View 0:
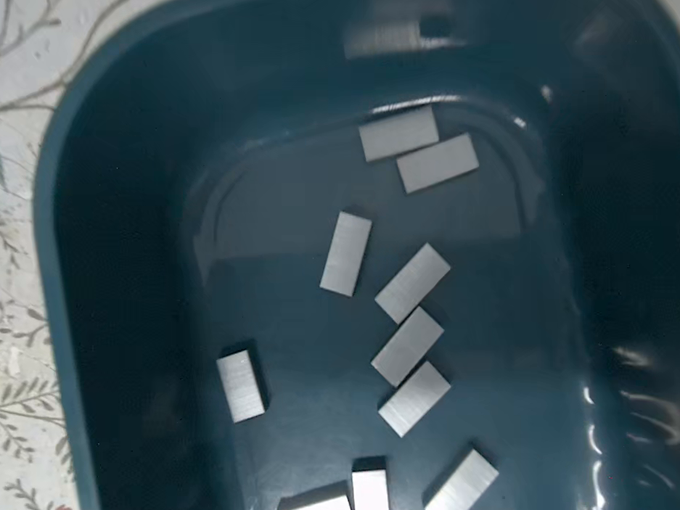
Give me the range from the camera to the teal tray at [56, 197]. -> I'd say 123 mm.
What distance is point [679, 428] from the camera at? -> 137 mm.
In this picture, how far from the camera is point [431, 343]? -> It's roughly 173 mm from the lens.
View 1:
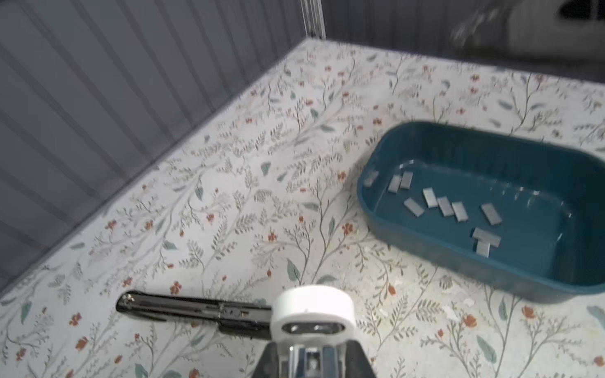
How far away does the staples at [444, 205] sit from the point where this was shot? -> Roughly 351 mm.
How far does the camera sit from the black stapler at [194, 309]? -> I'd estimate 324 mm.
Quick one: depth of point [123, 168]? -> I'd estimate 549 mm.
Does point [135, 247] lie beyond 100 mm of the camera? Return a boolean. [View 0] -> True
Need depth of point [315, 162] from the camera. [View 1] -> Roughly 460 mm from the viewpoint.
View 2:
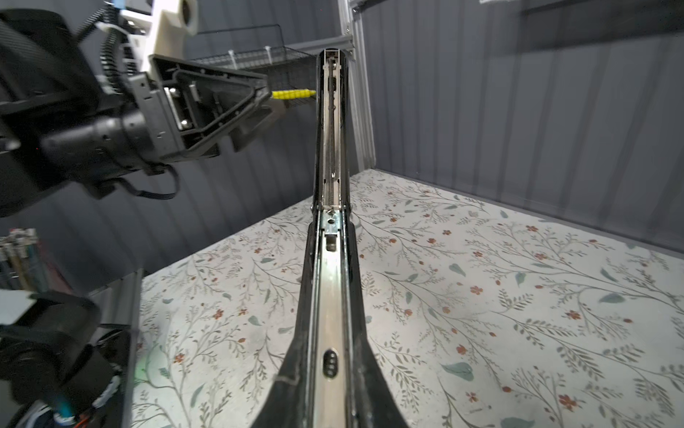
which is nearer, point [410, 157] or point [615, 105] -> Point [615, 105], it seems.
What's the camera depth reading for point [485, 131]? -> 558 mm.
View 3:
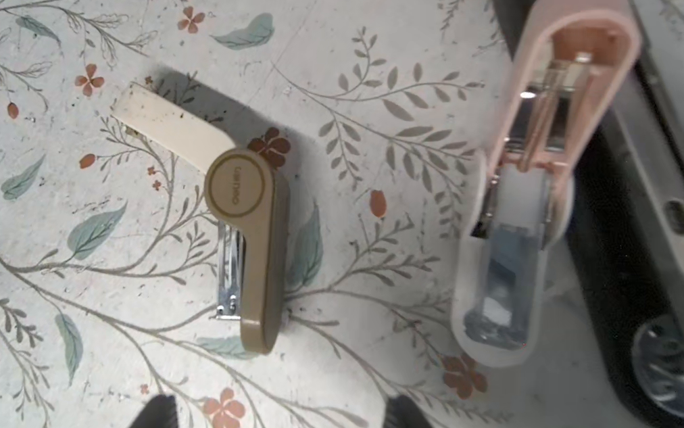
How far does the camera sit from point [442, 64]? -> 180 mm from the camera.
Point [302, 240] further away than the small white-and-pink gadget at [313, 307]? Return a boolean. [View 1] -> True
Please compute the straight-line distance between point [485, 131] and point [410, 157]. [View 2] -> My estimate is 234 mm.
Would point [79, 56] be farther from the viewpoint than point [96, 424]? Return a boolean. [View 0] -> True
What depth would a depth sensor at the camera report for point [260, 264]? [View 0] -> The camera is 180 mm from point [260, 264].
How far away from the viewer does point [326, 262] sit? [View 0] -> Approximately 177 mm.
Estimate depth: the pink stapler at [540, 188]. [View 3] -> 150 mm from the camera.
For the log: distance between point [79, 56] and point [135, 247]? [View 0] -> Roughly 88 mm in a straight line.
